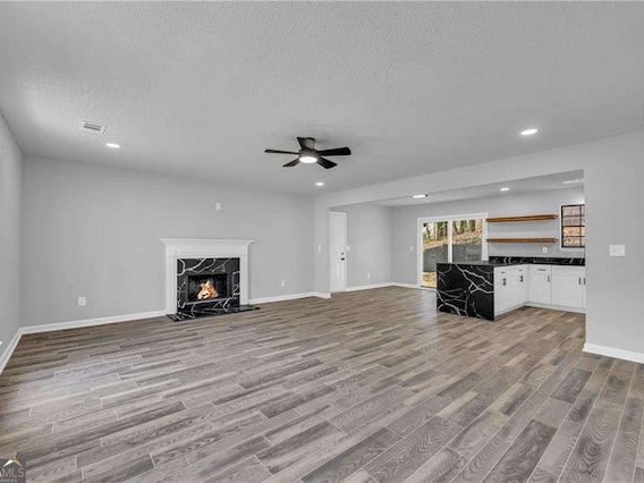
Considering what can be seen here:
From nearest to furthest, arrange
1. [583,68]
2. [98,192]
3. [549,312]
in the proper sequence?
[583,68] < [98,192] < [549,312]

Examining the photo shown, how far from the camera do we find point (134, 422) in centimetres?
222

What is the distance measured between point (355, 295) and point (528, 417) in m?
5.64

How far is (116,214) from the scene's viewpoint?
5.07 m

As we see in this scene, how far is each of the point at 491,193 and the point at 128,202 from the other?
23.5 ft

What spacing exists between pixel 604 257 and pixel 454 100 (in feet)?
8.79

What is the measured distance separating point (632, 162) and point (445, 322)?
301 centimetres

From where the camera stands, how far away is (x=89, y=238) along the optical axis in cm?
482

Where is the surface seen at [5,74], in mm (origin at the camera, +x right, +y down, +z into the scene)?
(-2311, -1219, 2307)

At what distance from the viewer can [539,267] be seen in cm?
644

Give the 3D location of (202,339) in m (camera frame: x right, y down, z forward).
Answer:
(-1.56, 1.27, 4.16)

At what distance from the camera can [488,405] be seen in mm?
2502

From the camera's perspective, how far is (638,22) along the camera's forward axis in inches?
71.1

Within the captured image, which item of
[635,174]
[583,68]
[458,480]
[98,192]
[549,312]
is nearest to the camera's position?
[458,480]

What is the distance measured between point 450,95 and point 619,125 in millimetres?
2022

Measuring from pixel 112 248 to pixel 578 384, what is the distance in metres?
6.07

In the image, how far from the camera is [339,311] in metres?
6.00

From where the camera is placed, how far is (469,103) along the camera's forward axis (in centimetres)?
281

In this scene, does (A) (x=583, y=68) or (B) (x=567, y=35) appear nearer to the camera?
(B) (x=567, y=35)

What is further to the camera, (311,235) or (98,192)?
(311,235)

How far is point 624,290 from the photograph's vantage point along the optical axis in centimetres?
357

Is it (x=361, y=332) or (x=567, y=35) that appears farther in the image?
(x=361, y=332)

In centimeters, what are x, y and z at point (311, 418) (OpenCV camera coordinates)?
(-8, 126, 229)
